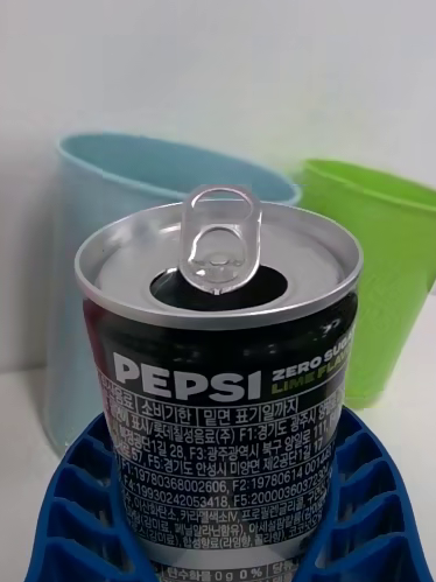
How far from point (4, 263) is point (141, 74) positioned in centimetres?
18.7

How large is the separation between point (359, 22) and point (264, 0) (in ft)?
0.397

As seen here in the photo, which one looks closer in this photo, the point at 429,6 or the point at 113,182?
the point at 113,182

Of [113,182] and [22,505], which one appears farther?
[22,505]

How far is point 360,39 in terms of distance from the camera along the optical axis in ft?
1.460

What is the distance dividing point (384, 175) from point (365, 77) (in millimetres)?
109

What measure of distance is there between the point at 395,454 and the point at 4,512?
32.7cm

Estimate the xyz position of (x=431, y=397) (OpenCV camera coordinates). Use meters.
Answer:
(0.247, 0.122, 0.528)

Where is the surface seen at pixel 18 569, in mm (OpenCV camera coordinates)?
(-115, 160, 276)

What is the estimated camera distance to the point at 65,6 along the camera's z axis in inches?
11.95

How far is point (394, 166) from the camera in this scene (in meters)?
0.568

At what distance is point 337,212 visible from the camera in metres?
0.399

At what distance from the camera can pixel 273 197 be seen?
1.128 feet

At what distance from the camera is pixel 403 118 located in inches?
21.06

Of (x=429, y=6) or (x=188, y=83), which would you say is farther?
(x=429, y=6)

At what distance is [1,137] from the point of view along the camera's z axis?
0.325m

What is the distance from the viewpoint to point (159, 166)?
0.376m
